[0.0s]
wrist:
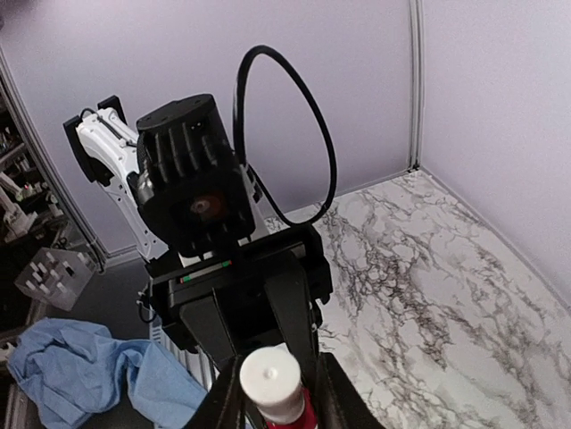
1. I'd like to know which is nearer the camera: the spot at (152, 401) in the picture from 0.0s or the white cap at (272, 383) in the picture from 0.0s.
the white cap at (272, 383) in the picture from 0.0s
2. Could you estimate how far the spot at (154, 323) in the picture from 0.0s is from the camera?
about 24.5 inches
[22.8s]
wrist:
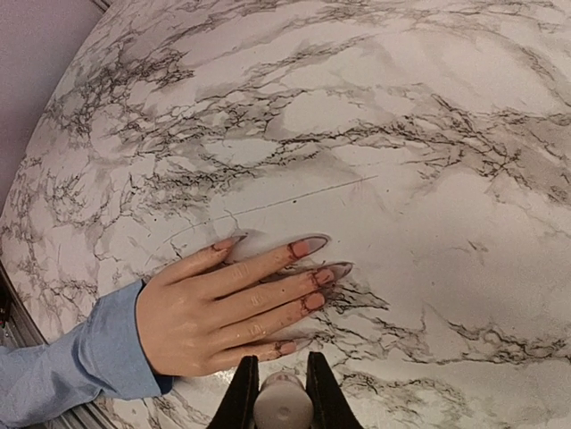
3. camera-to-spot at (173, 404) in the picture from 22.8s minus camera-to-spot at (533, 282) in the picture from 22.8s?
about 2.8 inches
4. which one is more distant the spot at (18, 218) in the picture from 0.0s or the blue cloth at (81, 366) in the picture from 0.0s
the spot at (18, 218) in the picture from 0.0s
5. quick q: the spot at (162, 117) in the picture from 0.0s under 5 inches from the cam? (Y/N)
N
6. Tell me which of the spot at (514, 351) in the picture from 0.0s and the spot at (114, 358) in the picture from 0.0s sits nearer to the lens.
the spot at (514, 351) in the picture from 0.0s
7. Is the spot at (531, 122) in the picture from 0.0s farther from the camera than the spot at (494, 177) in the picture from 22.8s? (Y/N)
Y
